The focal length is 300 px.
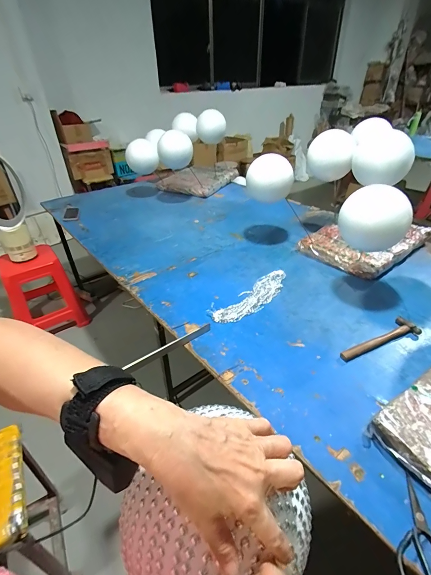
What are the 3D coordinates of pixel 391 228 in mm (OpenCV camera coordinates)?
(516, -174, 880)

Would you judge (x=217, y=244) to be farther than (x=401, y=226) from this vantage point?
Yes

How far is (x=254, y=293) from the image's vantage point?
3.523 ft

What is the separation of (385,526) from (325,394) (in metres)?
0.262

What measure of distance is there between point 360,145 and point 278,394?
97.8cm

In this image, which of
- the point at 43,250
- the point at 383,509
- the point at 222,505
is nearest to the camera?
the point at 222,505

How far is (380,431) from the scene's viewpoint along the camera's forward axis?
0.617m

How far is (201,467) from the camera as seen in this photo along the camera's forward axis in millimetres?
218

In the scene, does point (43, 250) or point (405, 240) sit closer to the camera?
point (405, 240)

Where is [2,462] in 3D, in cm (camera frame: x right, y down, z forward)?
(-57.4, 47.2, 80.7)

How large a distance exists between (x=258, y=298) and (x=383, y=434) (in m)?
0.550

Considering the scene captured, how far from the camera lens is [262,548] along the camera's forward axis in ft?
0.809

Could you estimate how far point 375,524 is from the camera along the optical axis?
522mm

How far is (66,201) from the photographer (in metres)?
1.991

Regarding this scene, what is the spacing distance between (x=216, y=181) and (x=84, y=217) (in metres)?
0.942

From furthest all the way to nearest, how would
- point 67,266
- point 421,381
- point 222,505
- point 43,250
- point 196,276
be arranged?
point 67,266
point 43,250
point 196,276
point 421,381
point 222,505

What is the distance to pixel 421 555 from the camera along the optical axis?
18.89 inches

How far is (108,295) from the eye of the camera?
2.292 meters

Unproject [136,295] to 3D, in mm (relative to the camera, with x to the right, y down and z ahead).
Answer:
(-287, 29, 1090)

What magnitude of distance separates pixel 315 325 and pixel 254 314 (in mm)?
191

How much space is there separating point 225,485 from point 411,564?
1.613ft

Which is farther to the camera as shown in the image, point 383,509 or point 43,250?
point 43,250

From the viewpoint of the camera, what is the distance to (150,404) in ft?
0.769
